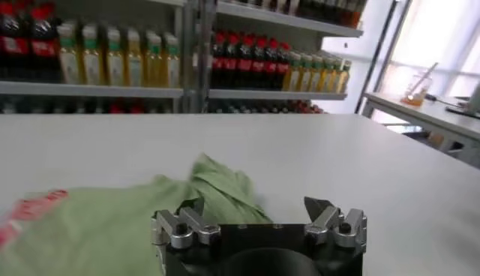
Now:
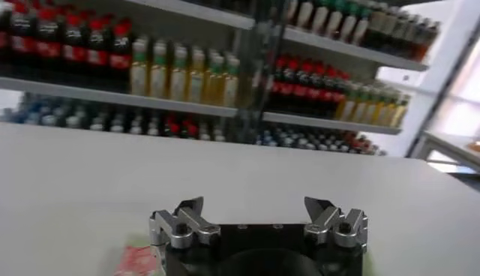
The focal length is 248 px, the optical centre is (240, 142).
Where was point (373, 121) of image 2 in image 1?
[319, 88]
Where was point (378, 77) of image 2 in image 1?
[323, 48]
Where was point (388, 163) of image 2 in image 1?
[325, 119]
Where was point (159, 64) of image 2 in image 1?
[91, 49]
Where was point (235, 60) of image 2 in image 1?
[173, 39]
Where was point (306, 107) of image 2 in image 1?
[253, 81]
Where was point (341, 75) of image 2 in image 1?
[284, 46]
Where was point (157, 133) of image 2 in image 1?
hidden
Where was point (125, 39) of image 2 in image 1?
[47, 24]
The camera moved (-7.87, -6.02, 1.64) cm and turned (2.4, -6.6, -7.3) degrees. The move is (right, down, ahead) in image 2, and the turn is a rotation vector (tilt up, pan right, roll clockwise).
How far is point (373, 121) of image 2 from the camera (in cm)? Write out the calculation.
In image 1: (319, 88)
Lens distortion: small
With the camera's turn undone = (319, 88) rotated by (-2.4, 6.6, 7.3) degrees = (357, 109)
Disparity in x = 357 - 373 = -16 px
Pixels from centre = 357 - 240 = 117 px
Depth = (focal length × move right - pixels from centre × move ahead) / disparity = (248 × (-7.87) - 117 × 1.64) / (-16) = (-1951.76 - 191.88) / (-16) = -2143.64 / (-16) = 134.0 cm
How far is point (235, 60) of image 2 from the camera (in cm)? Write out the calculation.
In image 1: (173, 39)
Lens distortion: small
With the camera's turn undone = (173, 39) rotated by (-2.4, 6.6, 7.3) degrees = (216, 47)
Disparity in x = 216 - 235 = -19 px
Pixels from centre = 216 - 240 = -24 px
Depth = (focal length × move right - pixels from centre × move ahead) / disparity = (248 × (-7.87) - (-24) × 1.64) / (-19) = (-1951.76 - (-39.36)) / (-19) = -1912.4 / (-19) = 100.7 cm
